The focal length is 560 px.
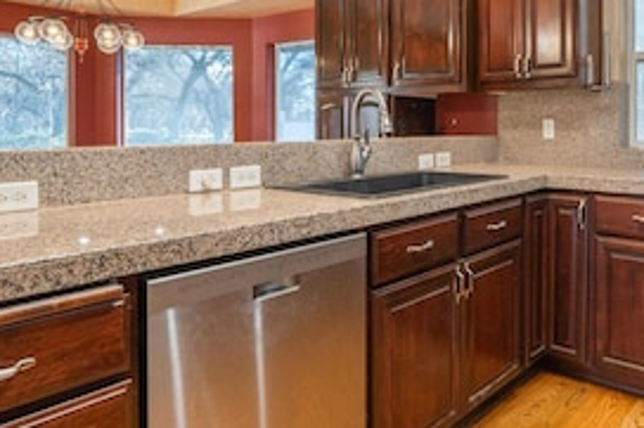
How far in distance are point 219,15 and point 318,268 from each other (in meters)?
5.47

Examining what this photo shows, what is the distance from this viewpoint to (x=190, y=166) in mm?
2067

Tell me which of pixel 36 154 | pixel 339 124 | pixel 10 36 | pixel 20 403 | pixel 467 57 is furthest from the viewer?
pixel 10 36

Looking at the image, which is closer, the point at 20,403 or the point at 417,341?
the point at 20,403

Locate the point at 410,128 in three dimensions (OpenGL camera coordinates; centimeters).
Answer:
(57, 54, -342)

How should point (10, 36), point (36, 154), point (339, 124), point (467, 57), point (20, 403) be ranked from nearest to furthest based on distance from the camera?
point (20, 403)
point (36, 154)
point (467, 57)
point (339, 124)
point (10, 36)

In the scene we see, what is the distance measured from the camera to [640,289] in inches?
83.0

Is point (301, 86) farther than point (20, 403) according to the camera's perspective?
Yes

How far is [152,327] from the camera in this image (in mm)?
1335

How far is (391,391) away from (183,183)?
37.8 inches

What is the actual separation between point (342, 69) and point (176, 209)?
6.79ft

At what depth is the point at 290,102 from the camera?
642 cm

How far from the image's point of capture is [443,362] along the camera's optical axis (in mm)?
2001

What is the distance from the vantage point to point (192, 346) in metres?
1.39

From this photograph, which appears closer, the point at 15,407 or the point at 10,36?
the point at 15,407

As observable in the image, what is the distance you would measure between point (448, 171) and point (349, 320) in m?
1.27

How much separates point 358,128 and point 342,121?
46.4 inches

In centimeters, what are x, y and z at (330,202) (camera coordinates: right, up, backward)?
(5, 5, -175)

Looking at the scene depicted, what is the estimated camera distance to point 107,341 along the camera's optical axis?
4.20ft

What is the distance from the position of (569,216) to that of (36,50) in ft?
19.4

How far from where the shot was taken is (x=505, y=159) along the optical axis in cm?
316

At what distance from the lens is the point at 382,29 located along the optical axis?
10.6 feet

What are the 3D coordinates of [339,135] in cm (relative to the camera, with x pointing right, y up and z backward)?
(15, 52, -364)
